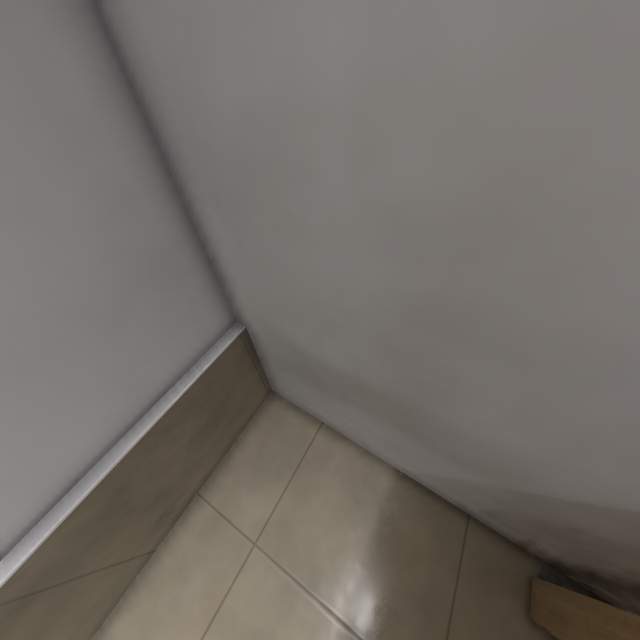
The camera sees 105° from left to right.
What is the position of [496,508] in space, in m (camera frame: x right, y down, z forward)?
(0.327, 0.349, 0.448)

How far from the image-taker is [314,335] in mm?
340

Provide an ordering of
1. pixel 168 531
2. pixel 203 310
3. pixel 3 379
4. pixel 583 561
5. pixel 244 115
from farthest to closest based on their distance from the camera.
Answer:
1. pixel 168 531
2. pixel 583 561
3. pixel 203 310
4. pixel 3 379
5. pixel 244 115

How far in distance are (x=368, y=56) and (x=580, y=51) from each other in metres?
0.080

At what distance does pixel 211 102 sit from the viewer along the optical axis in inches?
6.73

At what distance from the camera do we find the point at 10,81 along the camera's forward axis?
0.490 feet

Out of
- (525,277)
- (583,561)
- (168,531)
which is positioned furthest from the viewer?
(168,531)

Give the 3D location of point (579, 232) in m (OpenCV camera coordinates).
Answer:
(0.126, -0.043, 0.118)

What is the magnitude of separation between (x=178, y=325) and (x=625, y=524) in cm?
59.0

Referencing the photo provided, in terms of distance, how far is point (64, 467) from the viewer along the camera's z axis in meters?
0.286

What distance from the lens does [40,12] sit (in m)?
0.148

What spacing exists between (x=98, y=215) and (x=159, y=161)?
77mm

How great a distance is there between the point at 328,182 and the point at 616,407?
0.261 m

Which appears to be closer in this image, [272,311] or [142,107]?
[142,107]

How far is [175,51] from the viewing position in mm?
159

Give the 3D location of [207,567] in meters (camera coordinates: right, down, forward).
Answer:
(-0.239, 0.526, 0.515)

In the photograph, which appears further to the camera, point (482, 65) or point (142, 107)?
point (142, 107)

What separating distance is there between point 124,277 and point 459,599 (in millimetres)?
820

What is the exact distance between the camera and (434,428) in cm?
34.9

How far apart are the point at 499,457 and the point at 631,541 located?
16.7 cm

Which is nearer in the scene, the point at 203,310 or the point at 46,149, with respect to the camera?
the point at 46,149

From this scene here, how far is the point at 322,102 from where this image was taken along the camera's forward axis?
13.6 cm

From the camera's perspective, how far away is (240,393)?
0.561m
